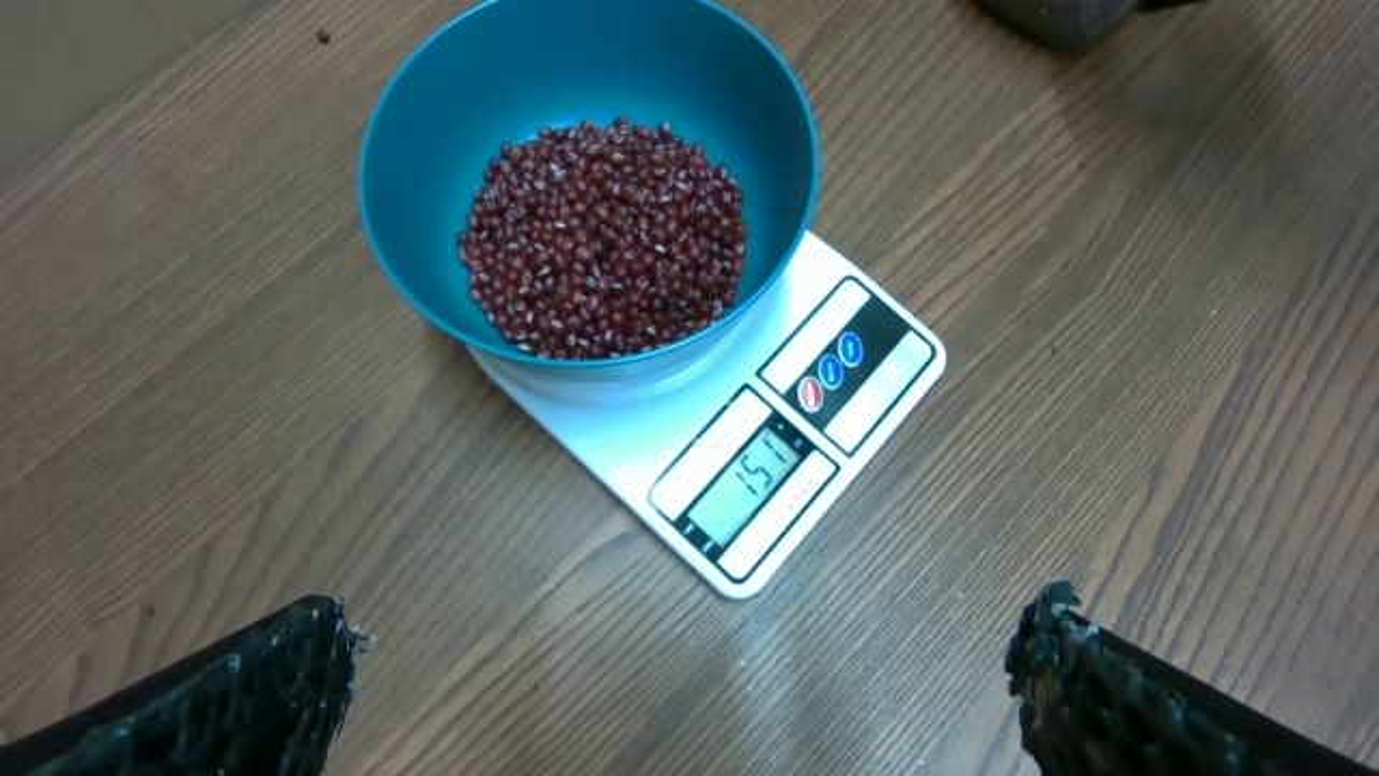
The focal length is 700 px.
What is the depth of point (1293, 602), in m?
0.300
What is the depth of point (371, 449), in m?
0.323
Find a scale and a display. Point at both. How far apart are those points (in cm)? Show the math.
Scale: at (729, 440), depth ≈ 30.3 cm
Display: at (755, 475), depth ≈ 30.0 cm
Gap across the image ≈ 1.8 cm
Depth gap = 30.3 − 30.0 = 0.3 cm
Distance = √(gap across the image² + depth gap²) = √(1.8² + 0.3²) = 1.8 cm
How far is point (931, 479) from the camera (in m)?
0.318
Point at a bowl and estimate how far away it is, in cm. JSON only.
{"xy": [539, 63], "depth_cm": 29.9}
